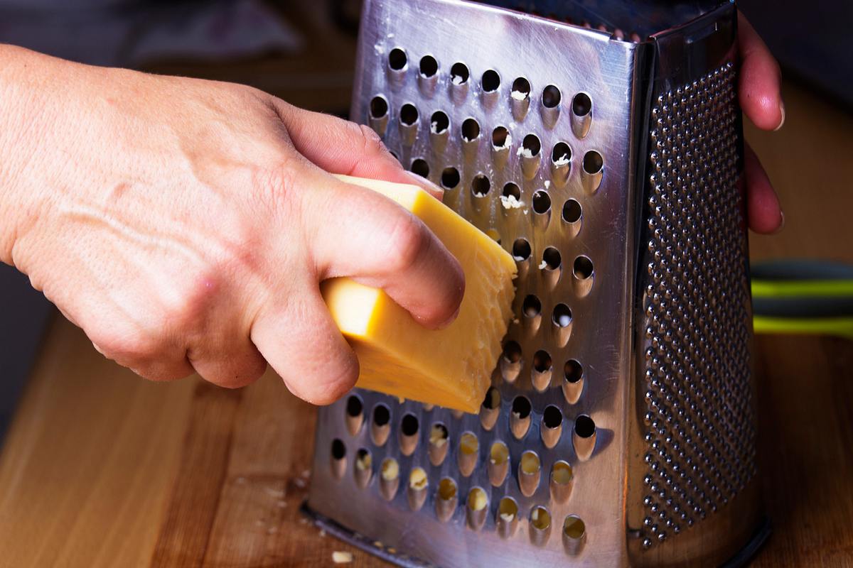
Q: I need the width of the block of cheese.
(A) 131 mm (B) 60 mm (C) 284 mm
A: B
